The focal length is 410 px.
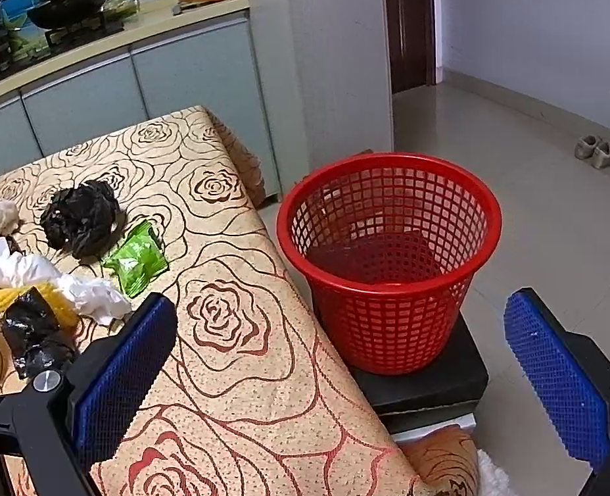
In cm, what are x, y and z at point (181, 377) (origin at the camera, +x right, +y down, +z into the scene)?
(-8.3, 8.9, 25.5)

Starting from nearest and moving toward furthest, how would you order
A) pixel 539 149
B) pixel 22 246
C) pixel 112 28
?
pixel 22 246, pixel 112 28, pixel 539 149

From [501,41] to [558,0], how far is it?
0.46 meters

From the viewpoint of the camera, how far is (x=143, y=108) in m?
1.11

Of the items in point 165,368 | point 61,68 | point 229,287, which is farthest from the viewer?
point 61,68

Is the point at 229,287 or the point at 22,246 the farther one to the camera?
the point at 22,246

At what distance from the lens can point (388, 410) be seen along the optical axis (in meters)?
0.42

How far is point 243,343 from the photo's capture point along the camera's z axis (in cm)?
27.2

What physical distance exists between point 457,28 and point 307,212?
7.247ft

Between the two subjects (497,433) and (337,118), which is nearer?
(497,433)

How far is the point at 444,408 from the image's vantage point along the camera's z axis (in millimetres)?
442

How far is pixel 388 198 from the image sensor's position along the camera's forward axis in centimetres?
46.3

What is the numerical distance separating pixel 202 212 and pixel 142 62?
0.89m

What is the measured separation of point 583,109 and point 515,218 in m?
0.87

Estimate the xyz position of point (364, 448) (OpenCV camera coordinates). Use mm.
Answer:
(30, 113, 204)

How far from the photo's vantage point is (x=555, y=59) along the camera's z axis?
61.18 inches

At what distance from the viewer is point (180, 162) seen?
48.8 centimetres

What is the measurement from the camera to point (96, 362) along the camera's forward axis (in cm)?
7.9

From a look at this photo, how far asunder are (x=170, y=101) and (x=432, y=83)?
179.3cm

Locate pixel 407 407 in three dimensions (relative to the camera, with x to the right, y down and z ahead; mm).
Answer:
(110, 183, 423)

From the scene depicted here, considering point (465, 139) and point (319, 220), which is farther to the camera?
point (465, 139)

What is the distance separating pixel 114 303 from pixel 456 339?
368mm

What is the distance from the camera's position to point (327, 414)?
22.4cm
